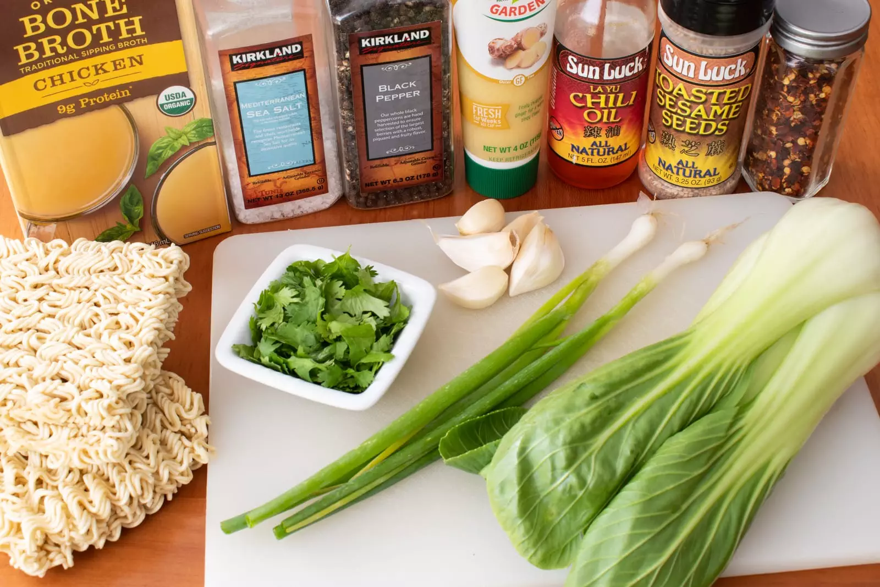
the crushed red pepper flake @ 790,120 broader than 0.02 meters
Yes or no? Yes
how long the peeled garlic clove @ 482,250 is? Roughly is fine. Around 0.04 meters
Need the crushed red pepper flake @ 790,120's length. Roughly is fine. Around 0.07 meters
Does the chopped cilantro @ 328,323 stretch wider than 0.041 meters? Yes or no? Yes
Figure out the length of the green tube cap @ 501,177. Roughly is fine. Around 0.04 meters
How wide is the white square bowl @ 312,391, for grasping purposes? Roughly is fine. Around 0.10 meters
Planning a pinch grasp: is the peeled garlic clove @ 482,250 narrower than the 0.03 meters finger gap? Yes or no? Yes
